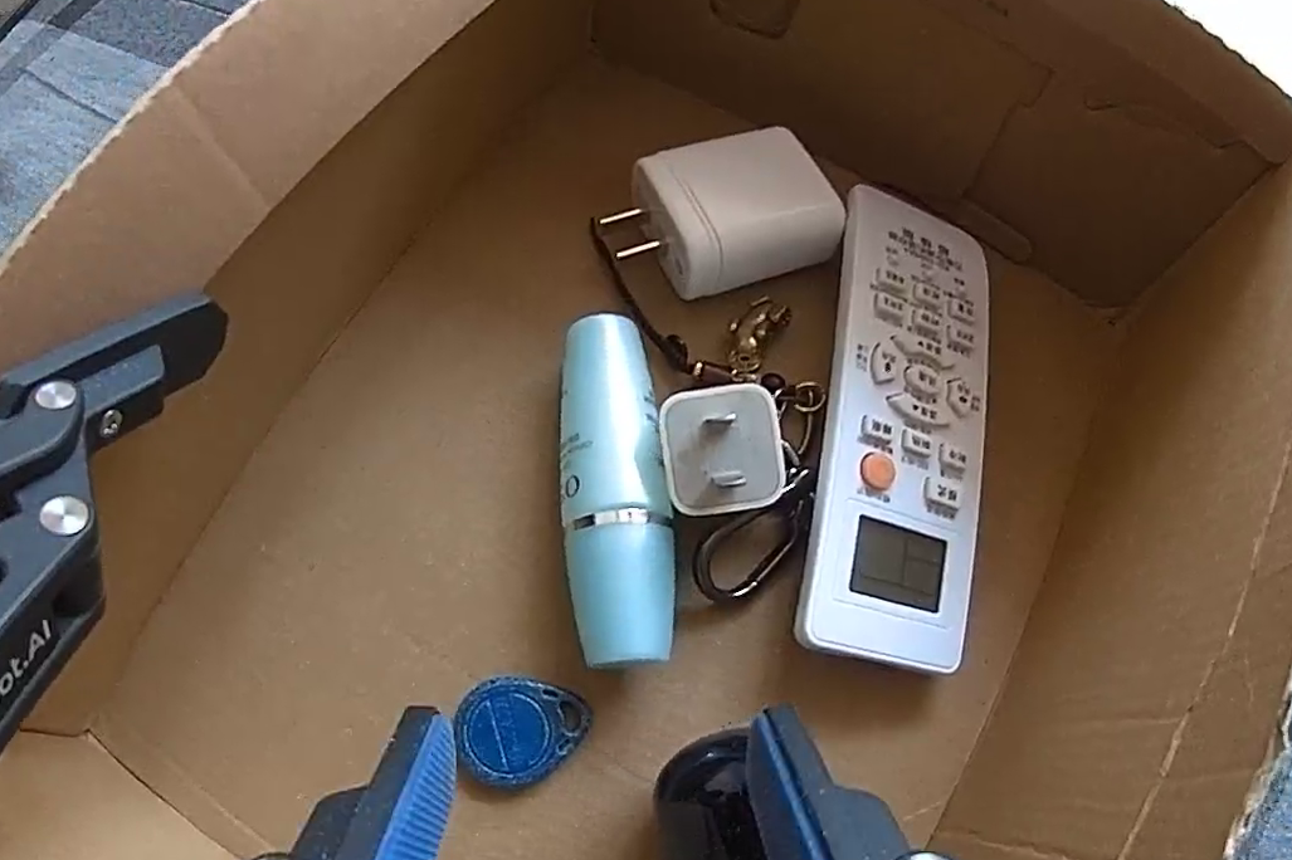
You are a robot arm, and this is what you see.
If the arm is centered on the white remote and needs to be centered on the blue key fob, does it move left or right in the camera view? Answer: Left
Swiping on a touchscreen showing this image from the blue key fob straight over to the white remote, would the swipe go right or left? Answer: Right
